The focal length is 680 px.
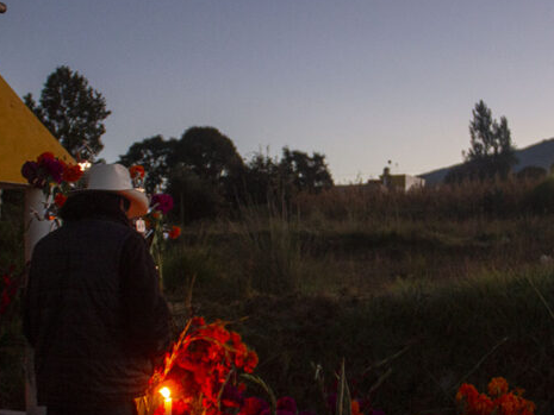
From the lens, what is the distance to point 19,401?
271 inches

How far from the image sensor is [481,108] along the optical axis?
67.3 meters

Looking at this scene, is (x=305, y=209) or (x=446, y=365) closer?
(x=446, y=365)

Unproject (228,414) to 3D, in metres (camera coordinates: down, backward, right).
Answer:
(1.13, -3.70, -0.26)

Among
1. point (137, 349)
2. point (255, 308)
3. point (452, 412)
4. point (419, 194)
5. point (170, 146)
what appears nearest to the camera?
point (137, 349)

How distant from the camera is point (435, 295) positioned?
5.70 m

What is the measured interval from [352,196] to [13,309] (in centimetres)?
804

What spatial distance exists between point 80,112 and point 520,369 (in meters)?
29.1

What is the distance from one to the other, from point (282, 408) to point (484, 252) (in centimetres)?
560

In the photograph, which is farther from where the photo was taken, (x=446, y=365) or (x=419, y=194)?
(x=419, y=194)

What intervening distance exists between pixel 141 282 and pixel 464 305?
3.32 meters

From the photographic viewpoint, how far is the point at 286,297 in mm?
6553

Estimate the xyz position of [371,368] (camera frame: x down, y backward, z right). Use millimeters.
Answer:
(1172, -4873, 687)

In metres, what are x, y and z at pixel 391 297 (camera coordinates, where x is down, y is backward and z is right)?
(0.80, -5.90, 1.01)

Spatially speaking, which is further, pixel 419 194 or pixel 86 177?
pixel 419 194

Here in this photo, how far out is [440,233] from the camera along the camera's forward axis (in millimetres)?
10029

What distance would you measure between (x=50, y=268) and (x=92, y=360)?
45 cm

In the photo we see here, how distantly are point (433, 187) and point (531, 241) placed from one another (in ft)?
24.6

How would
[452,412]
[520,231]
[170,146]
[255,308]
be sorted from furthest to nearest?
[170,146] > [520,231] > [255,308] > [452,412]

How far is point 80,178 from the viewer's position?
3.99 m

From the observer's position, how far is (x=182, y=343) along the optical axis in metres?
3.85

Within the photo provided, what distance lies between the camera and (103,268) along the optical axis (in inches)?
117

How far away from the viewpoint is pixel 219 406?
3.64 metres
